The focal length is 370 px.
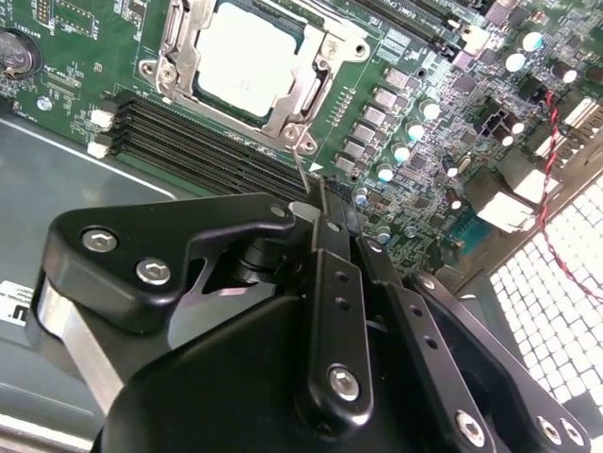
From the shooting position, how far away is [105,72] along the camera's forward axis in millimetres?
198

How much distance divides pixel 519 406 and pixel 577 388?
7.6 cm

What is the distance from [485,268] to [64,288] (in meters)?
0.203

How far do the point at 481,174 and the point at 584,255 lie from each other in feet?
0.215

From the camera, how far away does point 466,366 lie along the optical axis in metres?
0.101

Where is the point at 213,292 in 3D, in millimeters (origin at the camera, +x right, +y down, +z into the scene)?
(-24, 19, 105)

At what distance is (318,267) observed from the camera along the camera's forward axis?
0.314 ft

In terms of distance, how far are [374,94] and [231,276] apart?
12.2 cm

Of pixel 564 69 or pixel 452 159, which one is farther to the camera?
pixel 452 159

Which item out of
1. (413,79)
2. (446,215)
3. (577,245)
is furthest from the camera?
(446,215)

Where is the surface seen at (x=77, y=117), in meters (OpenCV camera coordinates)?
(-0.129, -0.062, 0.215)

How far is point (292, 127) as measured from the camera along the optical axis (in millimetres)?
197

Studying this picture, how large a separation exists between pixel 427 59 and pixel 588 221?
0.102m

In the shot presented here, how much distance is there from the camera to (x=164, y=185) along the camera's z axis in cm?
23.3

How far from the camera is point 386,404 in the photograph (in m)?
0.074

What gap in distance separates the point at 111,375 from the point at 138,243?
0.086ft

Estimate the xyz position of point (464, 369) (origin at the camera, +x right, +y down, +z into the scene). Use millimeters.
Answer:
(45, 40, 102)

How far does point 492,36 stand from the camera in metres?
0.169

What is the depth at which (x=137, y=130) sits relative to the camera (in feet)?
0.698

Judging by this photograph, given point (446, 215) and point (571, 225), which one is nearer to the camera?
point (571, 225)

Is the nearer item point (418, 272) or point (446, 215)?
point (418, 272)

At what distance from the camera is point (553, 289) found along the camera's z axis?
0.163 metres

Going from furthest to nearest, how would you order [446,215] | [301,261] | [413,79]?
1. [446,215]
2. [413,79]
3. [301,261]
